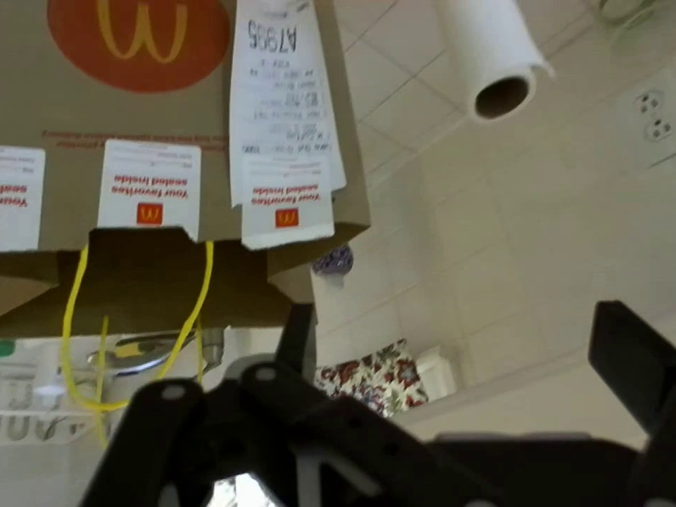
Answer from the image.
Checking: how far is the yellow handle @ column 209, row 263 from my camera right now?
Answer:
417 millimeters.
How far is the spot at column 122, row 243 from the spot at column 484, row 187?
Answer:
542 millimeters.
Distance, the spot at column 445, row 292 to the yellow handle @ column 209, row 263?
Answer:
484 millimeters.
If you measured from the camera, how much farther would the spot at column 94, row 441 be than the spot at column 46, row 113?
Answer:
1328 millimeters.
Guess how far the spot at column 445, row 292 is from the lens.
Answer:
812 millimeters.
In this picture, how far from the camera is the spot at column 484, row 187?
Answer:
799 millimeters.
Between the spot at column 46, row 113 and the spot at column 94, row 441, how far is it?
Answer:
1607 millimeters.
